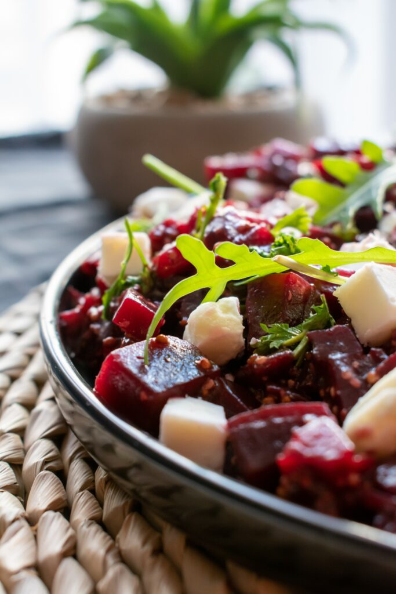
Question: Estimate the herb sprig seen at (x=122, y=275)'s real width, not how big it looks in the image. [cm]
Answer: 0.9 centimetres

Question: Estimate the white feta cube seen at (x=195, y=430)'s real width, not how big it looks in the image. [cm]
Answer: 1.3 centimetres

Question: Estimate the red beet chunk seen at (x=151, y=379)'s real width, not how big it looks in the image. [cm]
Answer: 2.5 centimetres

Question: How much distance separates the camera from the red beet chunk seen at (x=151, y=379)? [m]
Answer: 0.222 metres

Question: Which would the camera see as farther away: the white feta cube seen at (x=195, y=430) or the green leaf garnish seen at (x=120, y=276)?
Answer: The green leaf garnish

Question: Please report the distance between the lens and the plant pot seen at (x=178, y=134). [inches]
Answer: 17.3 inches

